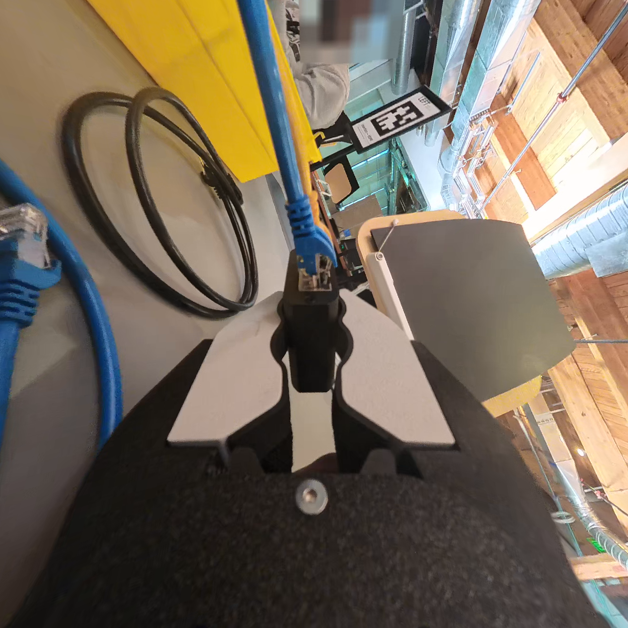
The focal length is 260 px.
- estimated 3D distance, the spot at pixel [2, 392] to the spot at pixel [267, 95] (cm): 10.2
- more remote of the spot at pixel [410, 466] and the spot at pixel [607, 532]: spot at pixel [607, 532]
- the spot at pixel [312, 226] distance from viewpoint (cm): 9.1
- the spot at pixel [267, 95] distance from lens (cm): 6.8
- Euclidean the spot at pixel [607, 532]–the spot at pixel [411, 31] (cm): 817.9
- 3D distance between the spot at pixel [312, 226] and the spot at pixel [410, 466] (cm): 7.5
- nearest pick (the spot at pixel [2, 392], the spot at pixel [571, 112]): spot at pixel [2, 392]
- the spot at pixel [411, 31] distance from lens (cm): 431.8
